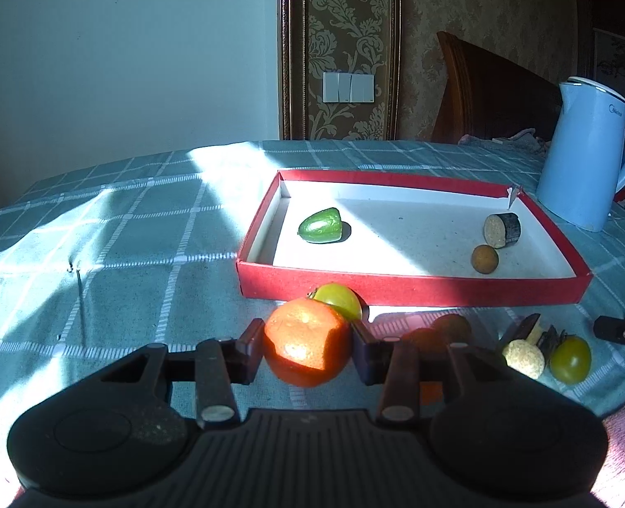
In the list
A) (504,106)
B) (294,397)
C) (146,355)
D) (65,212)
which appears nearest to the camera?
(146,355)

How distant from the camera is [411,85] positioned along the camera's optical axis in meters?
0.943

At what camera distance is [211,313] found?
0.214 metres

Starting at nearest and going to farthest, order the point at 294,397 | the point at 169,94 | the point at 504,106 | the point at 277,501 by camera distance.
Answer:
1. the point at 277,501
2. the point at 294,397
3. the point at 169,94
4. the point at 504,106

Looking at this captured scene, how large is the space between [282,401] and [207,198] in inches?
11.32

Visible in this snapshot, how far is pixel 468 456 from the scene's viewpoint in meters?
0.043

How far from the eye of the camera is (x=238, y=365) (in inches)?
3.95

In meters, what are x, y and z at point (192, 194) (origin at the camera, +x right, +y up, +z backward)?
(-0.160, 0.079, -0.384)

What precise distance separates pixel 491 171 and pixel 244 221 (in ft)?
1.583

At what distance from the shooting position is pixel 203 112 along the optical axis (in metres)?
0.713

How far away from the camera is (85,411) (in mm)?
49

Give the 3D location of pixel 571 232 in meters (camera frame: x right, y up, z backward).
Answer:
(0.377, 0.030, -0.330)

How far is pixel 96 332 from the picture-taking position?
186 millimetres

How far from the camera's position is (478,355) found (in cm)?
8.4

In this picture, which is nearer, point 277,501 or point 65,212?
point 277,501

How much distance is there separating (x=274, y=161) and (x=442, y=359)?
0.448 meters

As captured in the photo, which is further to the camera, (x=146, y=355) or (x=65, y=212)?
(x=65, y=212)

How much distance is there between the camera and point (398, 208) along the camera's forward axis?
1.134ft

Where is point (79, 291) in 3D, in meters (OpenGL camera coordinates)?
(-0.211, -0.035, -0.219)

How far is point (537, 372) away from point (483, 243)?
181 mm

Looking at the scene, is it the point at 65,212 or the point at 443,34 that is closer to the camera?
the point at 65,212

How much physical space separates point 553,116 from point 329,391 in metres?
2.084

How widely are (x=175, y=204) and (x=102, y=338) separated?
0.720 feet
